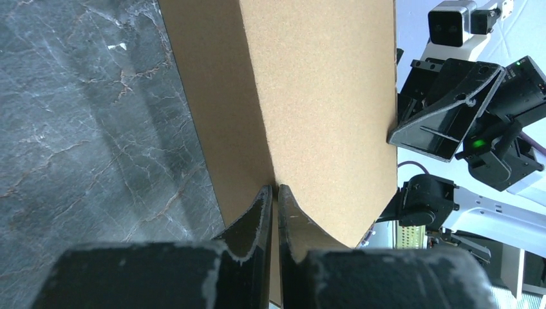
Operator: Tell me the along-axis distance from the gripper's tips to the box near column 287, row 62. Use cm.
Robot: 4.4 centimeters
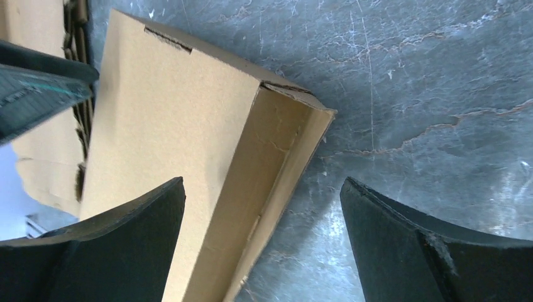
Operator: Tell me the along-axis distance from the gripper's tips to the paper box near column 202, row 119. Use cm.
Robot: 4.2 centimeters
